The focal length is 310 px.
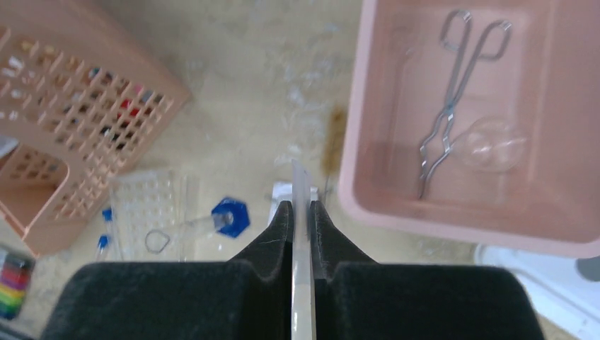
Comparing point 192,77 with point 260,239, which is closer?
point 260,239

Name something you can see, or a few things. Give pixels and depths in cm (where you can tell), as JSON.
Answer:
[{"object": "thin clear glass rod", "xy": [300, 180]}, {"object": "metal scissors-like forceps", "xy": [451, 112], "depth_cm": 38.0}, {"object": "pink plastic bin", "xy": [352, 177], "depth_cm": 25.9}, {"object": "round clear dish", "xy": [492, 145]}]

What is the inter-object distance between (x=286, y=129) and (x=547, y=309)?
1.247 feet

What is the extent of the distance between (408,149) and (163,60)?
37.2 cm

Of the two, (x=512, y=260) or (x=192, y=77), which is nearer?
(x=512, y=260)

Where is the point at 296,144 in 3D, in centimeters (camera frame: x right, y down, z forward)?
(-1.2, -4.2, 41.6)

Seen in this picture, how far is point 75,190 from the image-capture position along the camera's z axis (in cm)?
39.8

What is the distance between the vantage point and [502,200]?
360 millimetres

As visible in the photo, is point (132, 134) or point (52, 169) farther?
point (52, 169)

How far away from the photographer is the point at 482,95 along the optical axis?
37.4cm

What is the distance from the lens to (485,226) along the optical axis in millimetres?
268

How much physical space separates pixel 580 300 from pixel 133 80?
56.3 cm

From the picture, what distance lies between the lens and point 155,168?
451mm

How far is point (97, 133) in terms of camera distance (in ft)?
1.171

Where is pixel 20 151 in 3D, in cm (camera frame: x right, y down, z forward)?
(-36.5, -3.1, 38.8)

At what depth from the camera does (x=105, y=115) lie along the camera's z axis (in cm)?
34.6

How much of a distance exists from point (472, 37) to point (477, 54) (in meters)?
0.023

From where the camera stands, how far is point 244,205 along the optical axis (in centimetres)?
42.5
